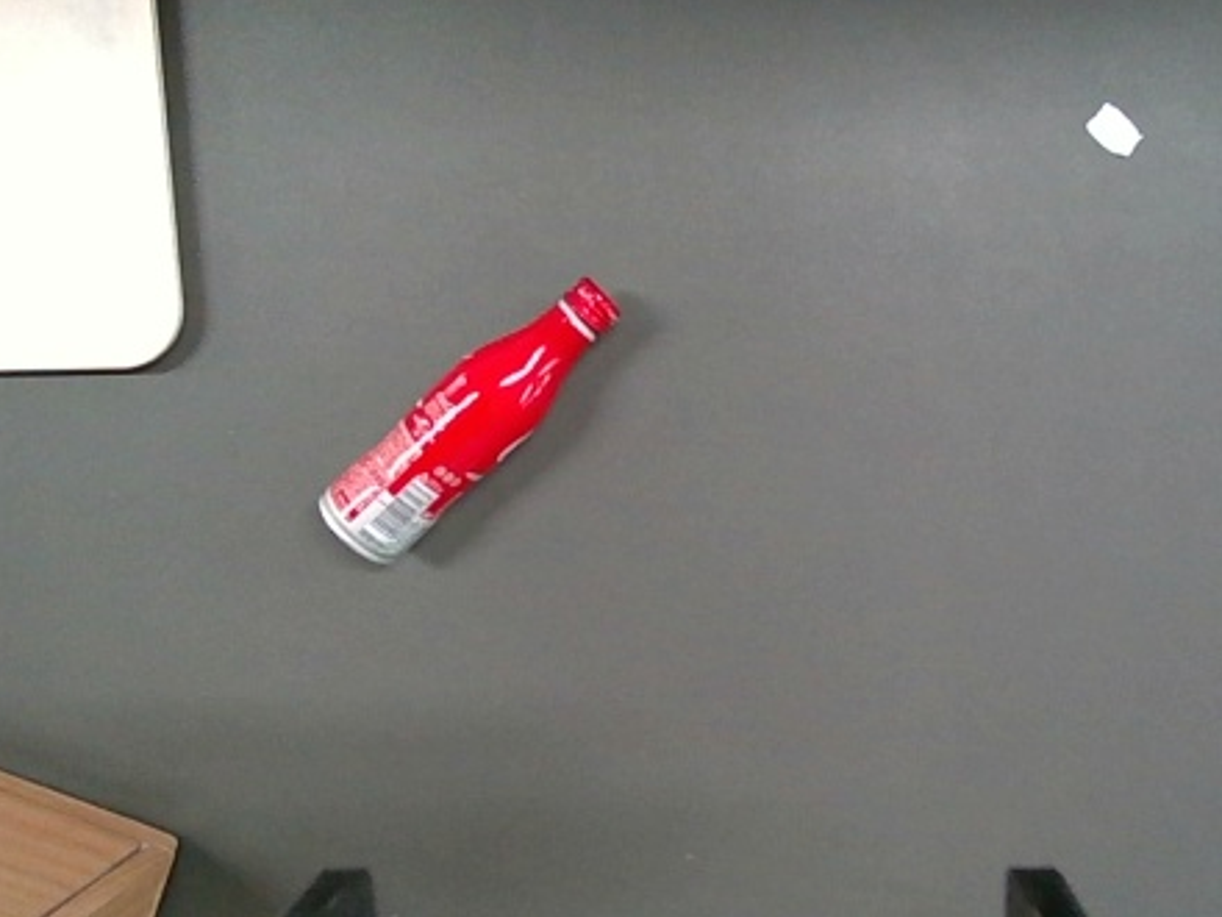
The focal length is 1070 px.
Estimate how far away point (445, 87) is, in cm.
57.7
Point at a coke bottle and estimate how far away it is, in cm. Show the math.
Position in the image: (467, 420)
Edge pixels: (345, 542), (605, 291)
Span in the image = √((605 − 345)² + (542 − 291)²) = 361 px
True span ≈ 18.5 cm
Depth = focal length × true span / span in the image = 1070 × 18.5 / 361 = 54.8 cm
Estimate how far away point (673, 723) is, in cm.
61.7
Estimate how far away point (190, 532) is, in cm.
60.4
